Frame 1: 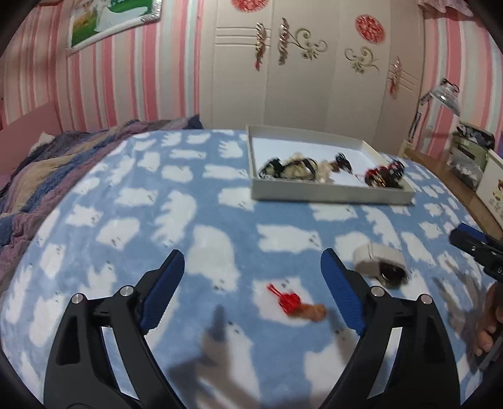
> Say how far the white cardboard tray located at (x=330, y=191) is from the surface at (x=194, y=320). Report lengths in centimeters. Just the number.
23.8
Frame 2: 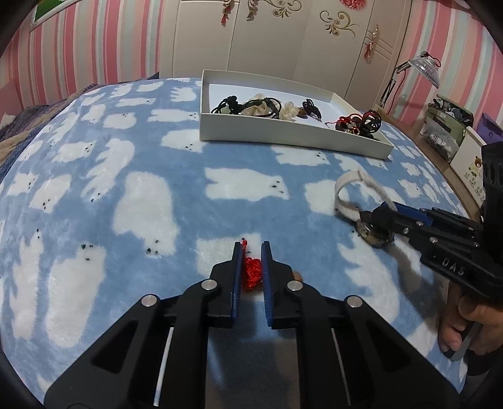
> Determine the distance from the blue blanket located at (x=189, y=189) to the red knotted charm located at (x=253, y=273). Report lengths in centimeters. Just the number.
8.9
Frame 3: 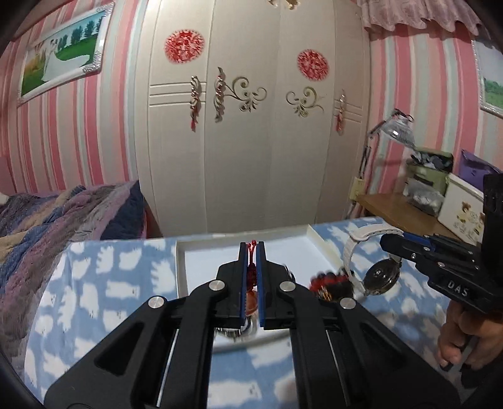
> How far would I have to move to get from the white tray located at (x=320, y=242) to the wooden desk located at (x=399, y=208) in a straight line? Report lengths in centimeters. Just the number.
60.2
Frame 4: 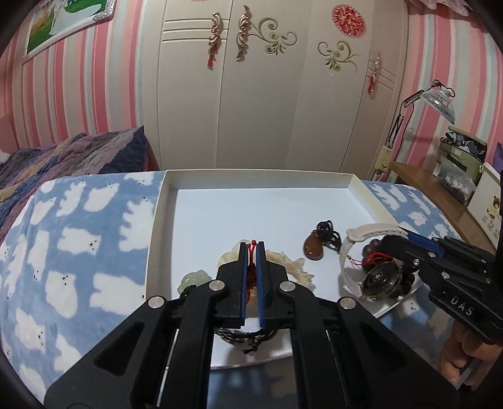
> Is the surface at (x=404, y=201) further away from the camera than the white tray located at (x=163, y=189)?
Yep.
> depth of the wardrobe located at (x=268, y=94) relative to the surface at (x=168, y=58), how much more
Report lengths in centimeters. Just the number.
20.1
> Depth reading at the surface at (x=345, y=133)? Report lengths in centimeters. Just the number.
105.0
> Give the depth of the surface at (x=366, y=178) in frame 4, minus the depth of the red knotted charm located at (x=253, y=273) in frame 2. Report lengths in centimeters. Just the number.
118.6
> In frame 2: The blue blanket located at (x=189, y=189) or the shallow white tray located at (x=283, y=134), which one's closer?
blue blanket
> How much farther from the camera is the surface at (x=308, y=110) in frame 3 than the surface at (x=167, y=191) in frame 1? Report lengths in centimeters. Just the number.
80.8
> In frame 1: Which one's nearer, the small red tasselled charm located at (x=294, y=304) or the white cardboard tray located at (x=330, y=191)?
small red tasselled charm
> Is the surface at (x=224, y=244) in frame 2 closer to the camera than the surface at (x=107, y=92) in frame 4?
Yep.
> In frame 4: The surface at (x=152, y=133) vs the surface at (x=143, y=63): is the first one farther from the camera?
Yep.
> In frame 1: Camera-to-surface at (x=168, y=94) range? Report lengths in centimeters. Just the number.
149.4
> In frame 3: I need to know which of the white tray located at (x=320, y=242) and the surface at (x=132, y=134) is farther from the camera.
surface at (x=132, y=134)
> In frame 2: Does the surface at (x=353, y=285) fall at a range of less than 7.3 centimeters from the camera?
Nope.
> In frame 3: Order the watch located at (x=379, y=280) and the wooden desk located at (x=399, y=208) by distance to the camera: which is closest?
watch
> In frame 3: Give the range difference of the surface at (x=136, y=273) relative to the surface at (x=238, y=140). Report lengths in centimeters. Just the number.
-73.6
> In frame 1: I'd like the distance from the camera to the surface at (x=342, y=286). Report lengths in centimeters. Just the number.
8.0
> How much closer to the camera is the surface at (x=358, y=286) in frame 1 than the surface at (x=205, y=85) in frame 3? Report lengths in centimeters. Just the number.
79.3
